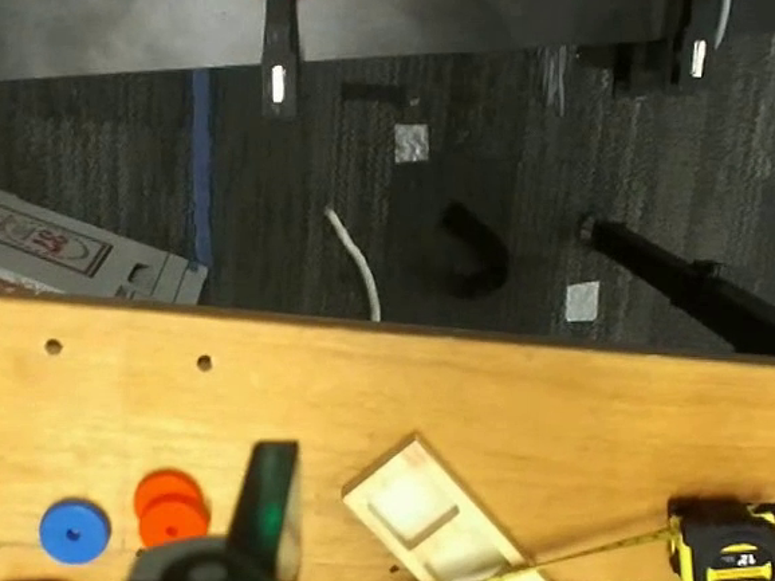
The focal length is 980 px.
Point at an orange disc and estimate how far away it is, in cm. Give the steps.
Pixel: (179, 518)
Opposite edges: (139, 526), (207, 510)
Size in the image = sqrt((207 - 139)**2 + (526 - 510)**2) = 70 px
Actual size ~ 3.8 cm
Distance from the camera = focal length * actual size / size in the image = 980 * 3.8 / 70 = 53.2 cm
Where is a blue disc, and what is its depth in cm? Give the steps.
Pixel: (77, 525)
Opposite edges: (39, 532), (110, 532)
Size in the image = 110 - 39 = 71 px
Actual size ~ 4.0 cm
Distance from the camera = focal length * actual size / size in the image = 980 * 4.0 / 71 = 55.2 cm
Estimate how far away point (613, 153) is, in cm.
138.8
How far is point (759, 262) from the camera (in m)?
1.456
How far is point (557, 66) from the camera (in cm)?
92.3
